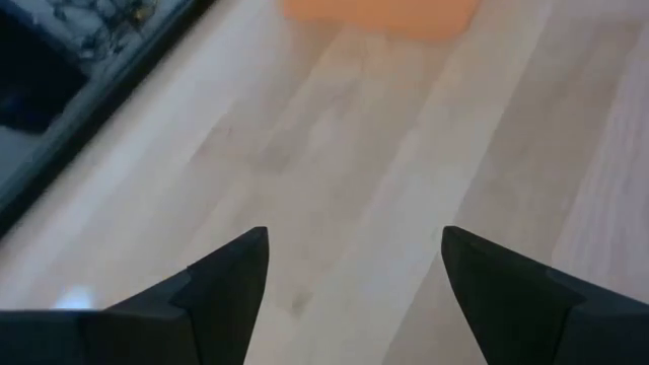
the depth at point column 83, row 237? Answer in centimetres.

~24.2 cm

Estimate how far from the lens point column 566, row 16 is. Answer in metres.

~0.207 m

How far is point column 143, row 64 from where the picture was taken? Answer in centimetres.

~30.1 cm

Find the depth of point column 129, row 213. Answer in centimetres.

~23.9 cm

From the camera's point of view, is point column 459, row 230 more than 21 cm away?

no

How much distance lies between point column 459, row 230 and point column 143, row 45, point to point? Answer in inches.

~12.9 in

